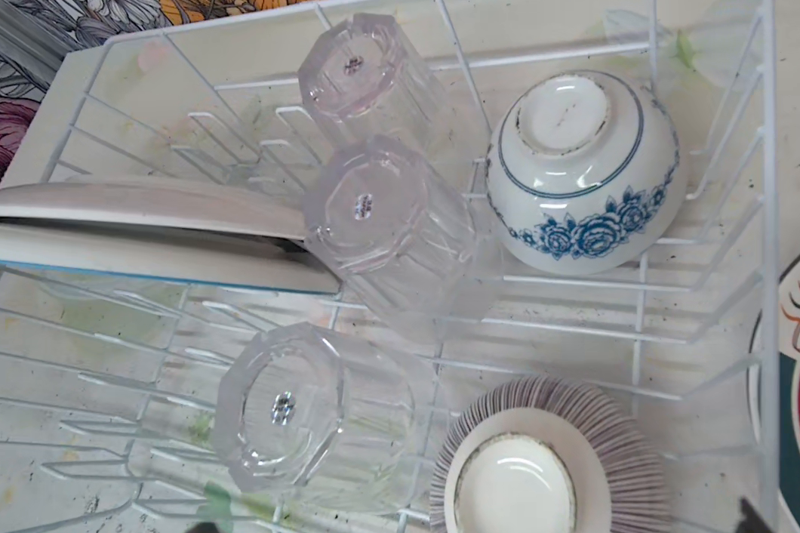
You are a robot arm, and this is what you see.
(1) With x increasing rightward, is the step dx from the image centre to the blue-and-white floral bowl at (586, 172) positive?
[A] yes
[B] no
Solution: A
(2) If the blue-and-white floral bowl at (586, 172) were nudged toward the picture's centre line, which way would it travel, left or right?
[A] left
[B] right
Solution: A
